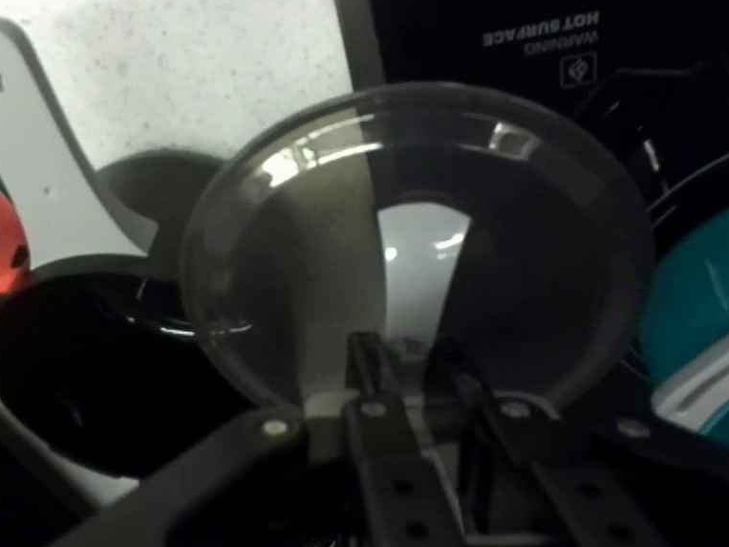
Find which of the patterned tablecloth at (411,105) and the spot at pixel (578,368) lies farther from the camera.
no patterned tablecloth in this image
Where in the image can you see a pot?
(86,364)
Depth reading at the spot at pixel (373,478)? Give it in m. Leave out the unit.
0.099
